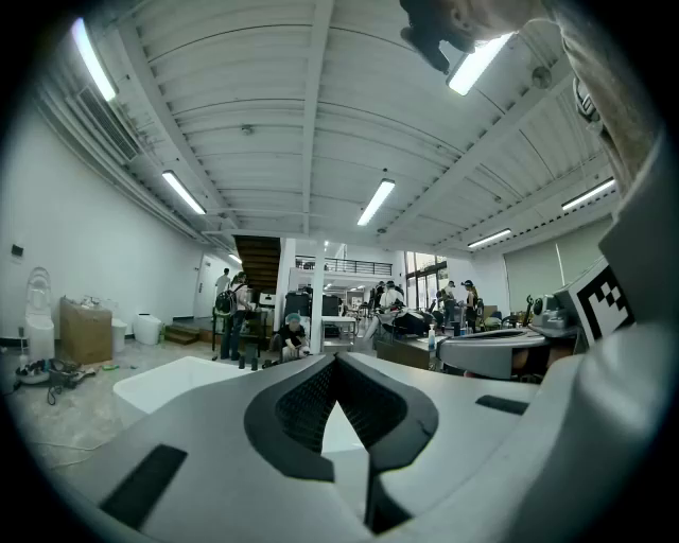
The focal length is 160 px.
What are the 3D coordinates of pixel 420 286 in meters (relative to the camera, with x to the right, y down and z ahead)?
(2.896, 0.495, 5.457)

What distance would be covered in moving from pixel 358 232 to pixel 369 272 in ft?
5.987

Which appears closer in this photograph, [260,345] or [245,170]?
[245,170]

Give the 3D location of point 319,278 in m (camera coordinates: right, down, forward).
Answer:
(-0.495, 0.120, 3.717)

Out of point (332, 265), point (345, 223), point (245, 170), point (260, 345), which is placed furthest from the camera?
point (332, 265)

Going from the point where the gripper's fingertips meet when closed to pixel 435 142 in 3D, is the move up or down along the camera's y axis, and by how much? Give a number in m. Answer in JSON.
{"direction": "up", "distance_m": 1.645}

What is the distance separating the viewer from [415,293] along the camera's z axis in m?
5.527

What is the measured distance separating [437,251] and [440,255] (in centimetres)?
16.5

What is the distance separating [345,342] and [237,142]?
159.17 inches

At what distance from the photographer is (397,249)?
443.2 centimetres

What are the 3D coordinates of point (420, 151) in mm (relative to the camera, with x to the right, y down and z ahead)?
(1011, -1556, 1616)

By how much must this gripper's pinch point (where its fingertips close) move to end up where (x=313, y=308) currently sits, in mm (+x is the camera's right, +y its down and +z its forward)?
(-629, 735, 3423)

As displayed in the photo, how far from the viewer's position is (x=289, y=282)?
16.660 feet

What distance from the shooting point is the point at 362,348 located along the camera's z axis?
12.288ft

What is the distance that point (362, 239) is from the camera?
417.4 centimetres

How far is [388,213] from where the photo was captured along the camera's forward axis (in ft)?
10.357

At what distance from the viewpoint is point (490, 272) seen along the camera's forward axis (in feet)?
13.584

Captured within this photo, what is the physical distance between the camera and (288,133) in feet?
4.789

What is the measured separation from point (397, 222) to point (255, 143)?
296.3 centimetres

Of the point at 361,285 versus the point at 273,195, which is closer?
the point at 273,195

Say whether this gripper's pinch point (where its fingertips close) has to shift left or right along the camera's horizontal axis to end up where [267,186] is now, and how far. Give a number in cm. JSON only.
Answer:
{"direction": "left", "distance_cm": 124.1}

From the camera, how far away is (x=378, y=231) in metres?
3.138

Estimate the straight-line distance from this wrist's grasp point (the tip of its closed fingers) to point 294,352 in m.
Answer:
2.499

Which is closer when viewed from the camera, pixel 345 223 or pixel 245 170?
pixel 245 170

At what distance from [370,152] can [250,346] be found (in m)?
3.475

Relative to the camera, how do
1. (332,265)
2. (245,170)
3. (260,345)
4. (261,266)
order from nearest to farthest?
(245,170), (260,345), (261,266), (332,265)

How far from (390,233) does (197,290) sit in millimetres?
5747
